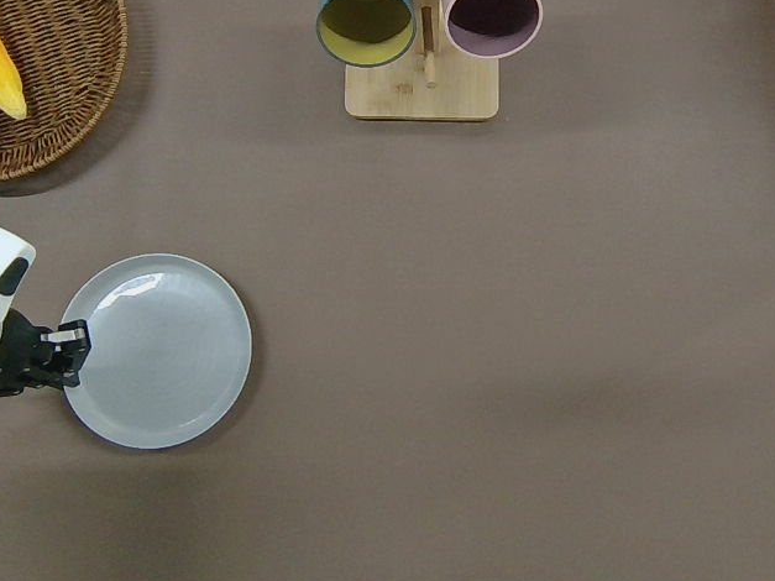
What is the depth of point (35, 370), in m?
0.731
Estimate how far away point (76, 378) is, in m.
0.819
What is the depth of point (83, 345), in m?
0.742
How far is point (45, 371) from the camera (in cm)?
74.8
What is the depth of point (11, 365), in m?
0.682
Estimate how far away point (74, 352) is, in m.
0.750
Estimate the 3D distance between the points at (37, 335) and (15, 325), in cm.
3.2
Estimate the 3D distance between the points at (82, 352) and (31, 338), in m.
0.059
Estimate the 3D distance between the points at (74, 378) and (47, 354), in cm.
9.6
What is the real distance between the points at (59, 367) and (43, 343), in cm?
7.1
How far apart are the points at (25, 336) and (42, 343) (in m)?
0.026
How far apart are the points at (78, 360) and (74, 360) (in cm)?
0.4
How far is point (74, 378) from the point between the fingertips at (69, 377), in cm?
1.4
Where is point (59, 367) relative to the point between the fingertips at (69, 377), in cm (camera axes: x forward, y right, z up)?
-4.7, 1.2, 1.9
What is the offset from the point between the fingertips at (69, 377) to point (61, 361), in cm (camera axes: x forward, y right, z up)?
-4.9, 1.4, 2.5
